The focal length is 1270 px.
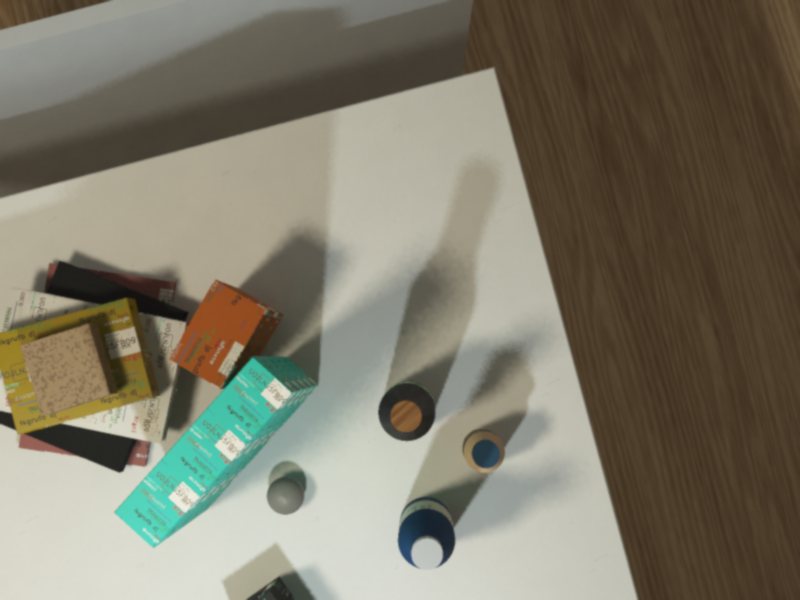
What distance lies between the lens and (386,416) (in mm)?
1289

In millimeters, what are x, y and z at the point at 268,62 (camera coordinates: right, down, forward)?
(-170, -307, 1636)

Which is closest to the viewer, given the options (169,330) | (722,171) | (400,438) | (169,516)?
(169,516)

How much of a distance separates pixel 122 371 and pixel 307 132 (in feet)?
1.15

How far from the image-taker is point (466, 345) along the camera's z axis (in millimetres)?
1455

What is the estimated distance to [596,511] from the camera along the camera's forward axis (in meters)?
1.44

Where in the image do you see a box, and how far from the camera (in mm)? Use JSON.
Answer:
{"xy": [225, 334], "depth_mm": 1294}

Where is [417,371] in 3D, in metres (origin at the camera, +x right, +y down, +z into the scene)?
(0.020, 0.082, 1.454)

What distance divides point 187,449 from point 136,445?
12.03 inches

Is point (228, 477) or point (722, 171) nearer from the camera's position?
point (228, 477)

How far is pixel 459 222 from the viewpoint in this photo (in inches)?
57.53

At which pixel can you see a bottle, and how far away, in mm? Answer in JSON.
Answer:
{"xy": [407, 411], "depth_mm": 1222}

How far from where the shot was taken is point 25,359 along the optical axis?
132.5 cm

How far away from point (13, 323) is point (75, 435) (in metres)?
0.14

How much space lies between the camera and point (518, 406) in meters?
1.45

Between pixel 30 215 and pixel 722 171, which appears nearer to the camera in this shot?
pixel 30 215

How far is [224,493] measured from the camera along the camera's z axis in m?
1.45

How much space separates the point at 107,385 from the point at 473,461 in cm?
39.7

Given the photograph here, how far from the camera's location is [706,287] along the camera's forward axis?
229.7cm
